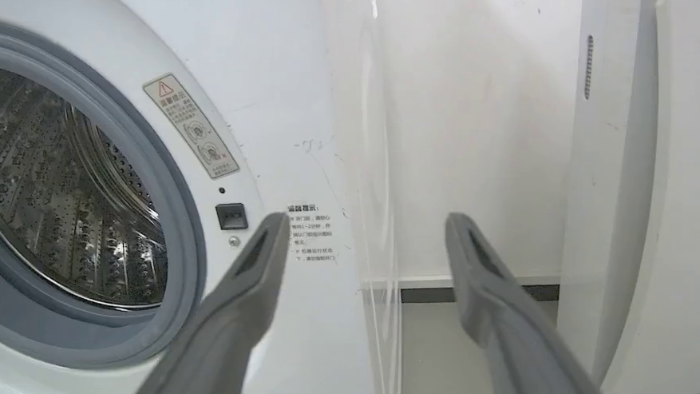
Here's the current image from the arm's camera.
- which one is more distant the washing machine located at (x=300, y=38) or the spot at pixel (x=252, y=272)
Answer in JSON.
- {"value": "washing machine located at (x=300, y=38)"}
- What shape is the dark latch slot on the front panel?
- Roughly square
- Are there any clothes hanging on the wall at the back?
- No, the wall is bare.
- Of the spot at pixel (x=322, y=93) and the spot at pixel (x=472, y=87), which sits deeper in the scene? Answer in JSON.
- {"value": "spot at pixel (x=472, y=87)"}
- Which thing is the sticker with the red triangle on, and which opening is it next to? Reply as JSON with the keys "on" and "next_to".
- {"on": "front of the washing machine", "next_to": "round drum opening"}
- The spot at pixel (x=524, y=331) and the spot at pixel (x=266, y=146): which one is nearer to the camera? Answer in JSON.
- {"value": "spot at pixel (x=524, y=331)"}
